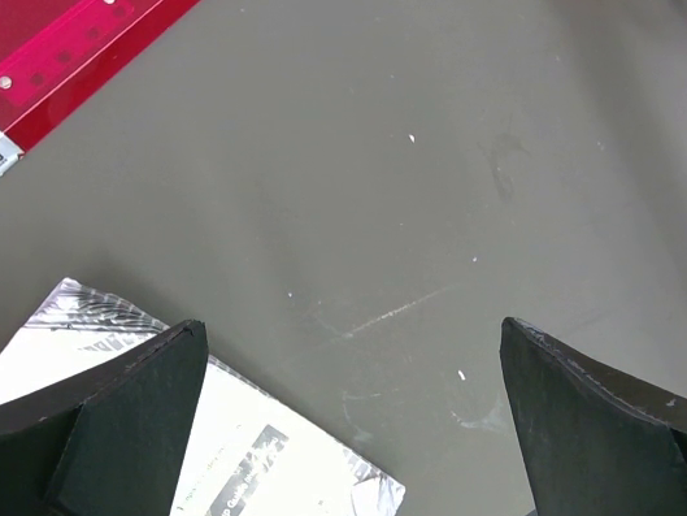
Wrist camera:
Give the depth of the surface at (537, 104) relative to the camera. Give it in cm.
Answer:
Maybe 43.5 centimeters.
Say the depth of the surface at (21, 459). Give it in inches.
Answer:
I'd estimate 2.8 inches.
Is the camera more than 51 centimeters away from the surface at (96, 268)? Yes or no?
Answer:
No
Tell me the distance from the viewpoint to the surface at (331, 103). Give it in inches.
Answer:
Close to 15.1 inches.
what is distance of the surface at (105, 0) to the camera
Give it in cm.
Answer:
Maybe 33.6 centimeters.
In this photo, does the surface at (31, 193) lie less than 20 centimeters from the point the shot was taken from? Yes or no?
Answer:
No
